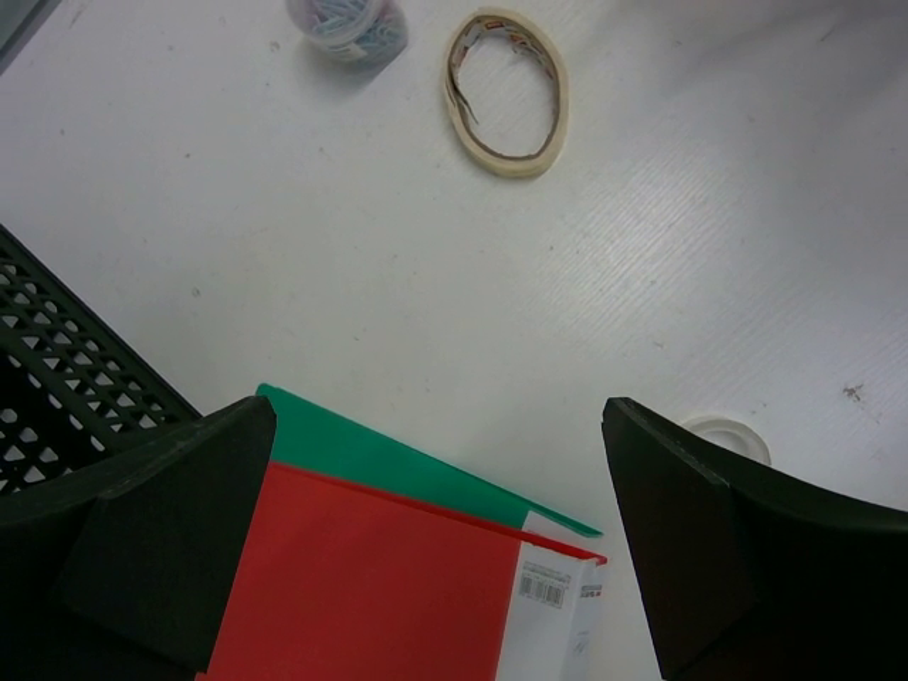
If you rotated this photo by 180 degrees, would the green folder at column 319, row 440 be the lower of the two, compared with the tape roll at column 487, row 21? no
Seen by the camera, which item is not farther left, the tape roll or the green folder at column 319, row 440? the tape roll
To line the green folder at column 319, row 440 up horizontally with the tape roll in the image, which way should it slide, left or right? right
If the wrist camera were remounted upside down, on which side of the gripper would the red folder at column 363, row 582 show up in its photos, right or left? right
